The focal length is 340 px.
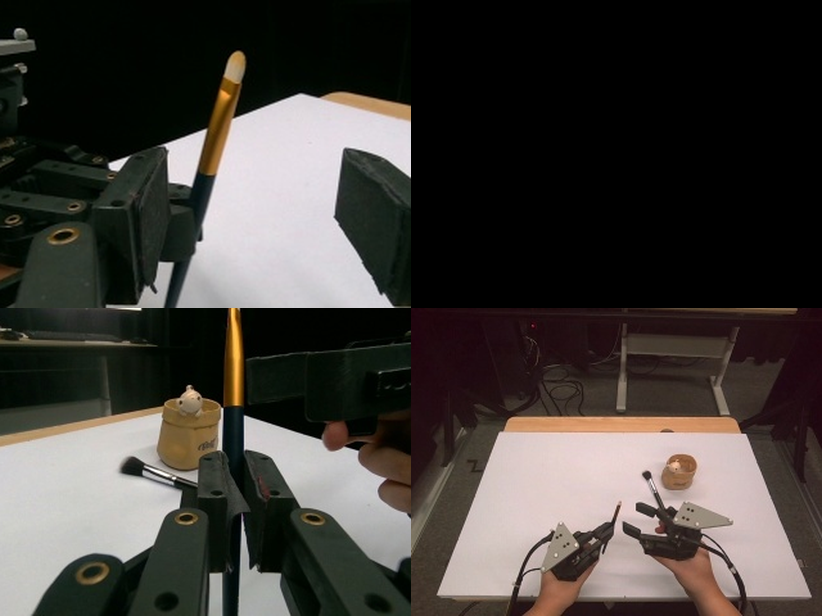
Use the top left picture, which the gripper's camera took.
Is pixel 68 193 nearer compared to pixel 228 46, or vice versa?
pixel 68 193

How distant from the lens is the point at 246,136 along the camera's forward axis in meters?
0.511

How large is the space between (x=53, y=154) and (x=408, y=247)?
172mm

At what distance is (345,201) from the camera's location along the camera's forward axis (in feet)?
0.301

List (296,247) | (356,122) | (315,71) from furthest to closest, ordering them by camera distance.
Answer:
(315,71), (356,122), (296,247)

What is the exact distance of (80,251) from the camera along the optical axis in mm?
65

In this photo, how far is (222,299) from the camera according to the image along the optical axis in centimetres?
25.6

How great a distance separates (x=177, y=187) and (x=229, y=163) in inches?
11.75

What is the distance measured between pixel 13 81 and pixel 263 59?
4.372 ft

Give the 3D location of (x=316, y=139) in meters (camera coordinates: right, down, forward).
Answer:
(0.153, -0.020, 0.463)

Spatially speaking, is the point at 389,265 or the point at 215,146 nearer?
the point at 389,265

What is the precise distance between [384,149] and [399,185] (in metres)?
0.378

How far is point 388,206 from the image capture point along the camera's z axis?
0.235 ft

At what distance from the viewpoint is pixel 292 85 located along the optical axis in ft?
5.041

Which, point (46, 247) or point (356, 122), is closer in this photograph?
point (46, 247)

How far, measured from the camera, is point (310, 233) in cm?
30.1

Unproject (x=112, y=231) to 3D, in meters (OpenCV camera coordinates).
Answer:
(-0.020, 0.016, 0.074)

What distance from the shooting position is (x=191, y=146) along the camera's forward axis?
1.682ft

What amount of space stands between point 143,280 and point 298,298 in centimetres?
19.6

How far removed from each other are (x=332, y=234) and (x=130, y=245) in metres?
0.260

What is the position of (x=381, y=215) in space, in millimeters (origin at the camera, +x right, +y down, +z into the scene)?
(40, 14, 75)

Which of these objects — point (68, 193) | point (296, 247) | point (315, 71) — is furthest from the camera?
point (315, 71)

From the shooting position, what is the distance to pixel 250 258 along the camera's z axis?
0.287m
